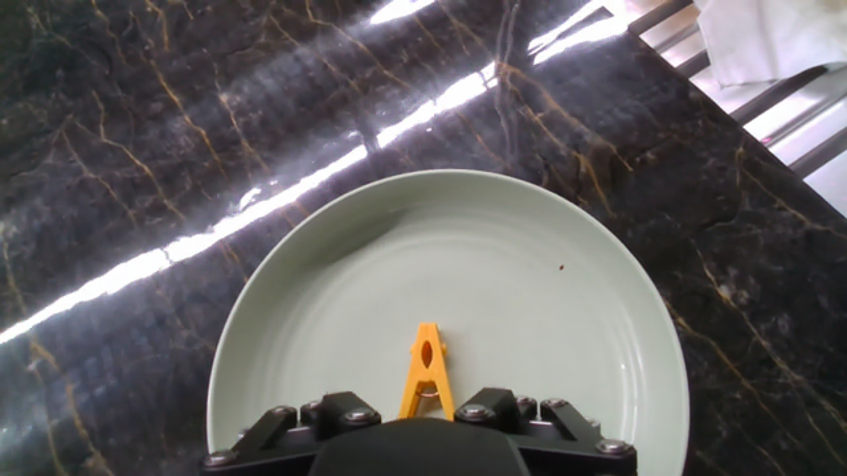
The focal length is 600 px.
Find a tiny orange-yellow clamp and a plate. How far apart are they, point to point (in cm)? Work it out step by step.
Tiny orange-yellow clamp: pixel (428, 369), depth ≈ 26.5 cm
Plate: pixel (454, 249), depth ≈ 29.7 cm
Offset in the image plane ≈ 5.4 cm
Depth offset = 29.7 - 26.5 = 3.2 cm
Distance = sqrt(offset in the image plane^2 + depth offset^2) = sqrt(5.4^2 + 3.2^2) = 6.3 cm
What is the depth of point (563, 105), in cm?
33.1
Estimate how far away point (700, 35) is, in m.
0.341
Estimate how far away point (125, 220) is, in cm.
33.6
